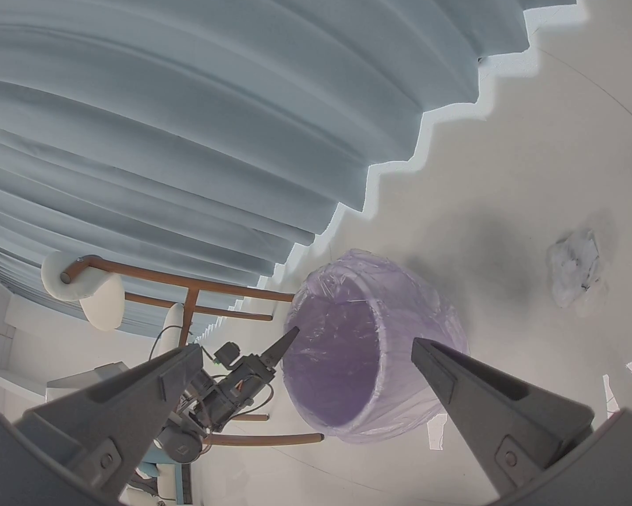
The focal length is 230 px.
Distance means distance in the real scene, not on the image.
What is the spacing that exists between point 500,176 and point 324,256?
0.55m

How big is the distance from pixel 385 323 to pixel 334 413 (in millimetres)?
154

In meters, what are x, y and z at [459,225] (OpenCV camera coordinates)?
(0.275, -0.049, 0.396)

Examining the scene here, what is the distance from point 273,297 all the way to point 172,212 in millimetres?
429

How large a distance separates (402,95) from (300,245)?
646 mm

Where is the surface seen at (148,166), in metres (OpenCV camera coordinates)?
(-0.420, -0.210, 0.468)

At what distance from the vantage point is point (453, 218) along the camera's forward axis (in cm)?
40.9

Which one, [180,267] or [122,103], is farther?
[180,267]

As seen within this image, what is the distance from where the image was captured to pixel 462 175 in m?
0.40

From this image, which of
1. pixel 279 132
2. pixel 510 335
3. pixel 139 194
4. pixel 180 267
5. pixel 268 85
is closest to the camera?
pixel 510 335

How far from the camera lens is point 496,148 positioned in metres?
0.34

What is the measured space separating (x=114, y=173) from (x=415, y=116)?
0.77m

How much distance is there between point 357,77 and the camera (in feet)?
1.22

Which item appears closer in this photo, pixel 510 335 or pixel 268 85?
pixel 510 335

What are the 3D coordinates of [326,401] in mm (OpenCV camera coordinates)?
(16, 212, 296)

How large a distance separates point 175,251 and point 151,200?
0.829 ft

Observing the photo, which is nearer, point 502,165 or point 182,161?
point 502,165

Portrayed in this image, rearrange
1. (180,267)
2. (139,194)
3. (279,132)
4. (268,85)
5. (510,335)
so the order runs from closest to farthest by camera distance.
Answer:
(510,335), (268,85), (279,132), (139,194), (180,267)

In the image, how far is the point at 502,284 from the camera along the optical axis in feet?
1.01

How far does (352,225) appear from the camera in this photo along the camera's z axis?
0.68 m

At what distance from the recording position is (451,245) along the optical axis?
405mm

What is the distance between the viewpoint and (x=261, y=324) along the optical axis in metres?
1.07

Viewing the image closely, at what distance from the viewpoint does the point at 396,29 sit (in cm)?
27.6
